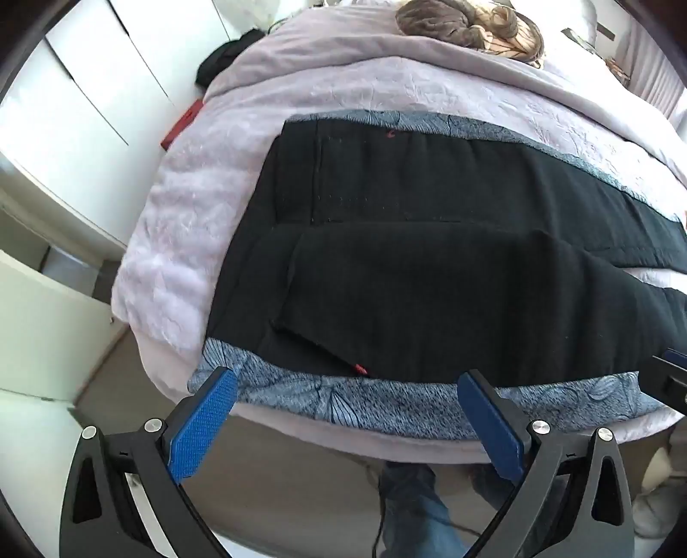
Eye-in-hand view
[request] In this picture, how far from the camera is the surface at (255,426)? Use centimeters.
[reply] 74.3
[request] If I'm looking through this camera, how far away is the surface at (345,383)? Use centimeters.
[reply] 17.9
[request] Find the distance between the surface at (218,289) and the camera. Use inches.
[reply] 8.9
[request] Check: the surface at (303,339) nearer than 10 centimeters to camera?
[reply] no
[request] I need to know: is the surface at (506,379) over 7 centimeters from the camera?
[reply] yes
